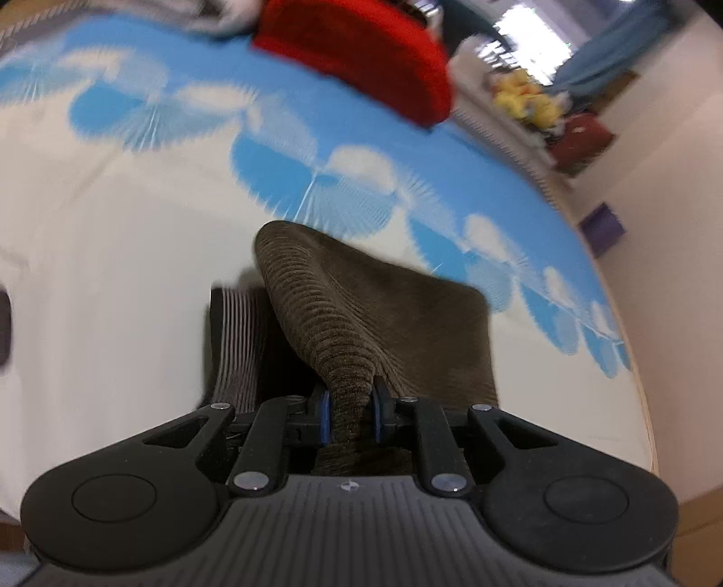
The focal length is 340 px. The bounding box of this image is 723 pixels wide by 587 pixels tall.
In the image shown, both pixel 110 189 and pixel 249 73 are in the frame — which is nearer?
pixel 110 189

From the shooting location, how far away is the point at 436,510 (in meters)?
0.051

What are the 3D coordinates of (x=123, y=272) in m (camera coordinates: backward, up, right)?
(-0.260, 0.027, -0.214)

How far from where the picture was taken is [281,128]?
0.513m

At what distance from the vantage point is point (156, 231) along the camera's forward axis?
301 millimetres

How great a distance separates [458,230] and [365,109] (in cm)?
40.2

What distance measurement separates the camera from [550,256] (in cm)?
90.5

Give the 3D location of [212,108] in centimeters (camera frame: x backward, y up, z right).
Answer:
(-44.8, 31.4, -22.9)

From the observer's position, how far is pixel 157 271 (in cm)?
28.1

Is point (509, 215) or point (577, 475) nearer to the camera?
point (577, 475)

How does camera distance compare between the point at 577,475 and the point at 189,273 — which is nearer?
the point at 577,475

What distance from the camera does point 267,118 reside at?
1.660ft

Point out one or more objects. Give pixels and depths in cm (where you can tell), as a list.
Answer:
- bed [113, 271]: 25.4 cm
- pants [389, 325]
- grey ribbed band [240, 343]

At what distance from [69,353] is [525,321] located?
27.28 inches

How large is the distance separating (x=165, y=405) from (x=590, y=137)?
1903 millimetres

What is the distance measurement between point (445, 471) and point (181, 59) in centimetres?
77.8

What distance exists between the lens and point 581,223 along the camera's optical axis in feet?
4.552

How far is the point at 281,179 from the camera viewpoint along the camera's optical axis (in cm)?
44.3
